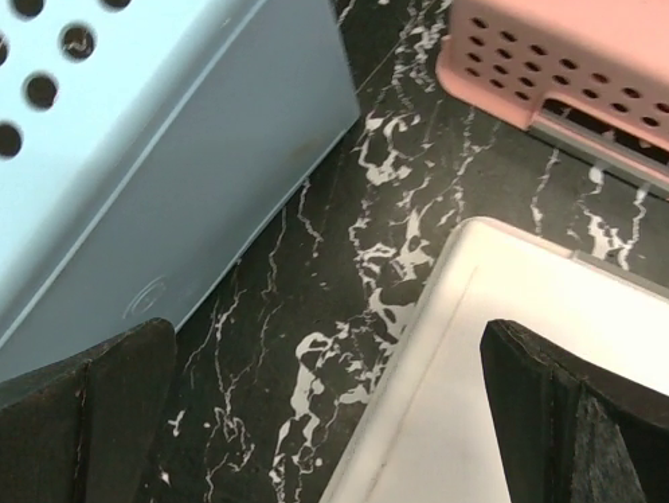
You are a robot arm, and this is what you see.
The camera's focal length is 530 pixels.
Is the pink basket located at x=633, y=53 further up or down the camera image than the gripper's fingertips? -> Up.
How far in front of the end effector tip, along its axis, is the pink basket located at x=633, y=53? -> Around 11.2cm.
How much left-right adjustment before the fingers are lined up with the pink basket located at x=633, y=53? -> 11.9cm right.
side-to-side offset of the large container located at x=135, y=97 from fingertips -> 4.4cm left.
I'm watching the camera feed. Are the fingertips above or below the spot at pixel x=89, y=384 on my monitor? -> Above.
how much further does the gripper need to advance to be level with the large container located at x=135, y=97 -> Around 3.0cm.
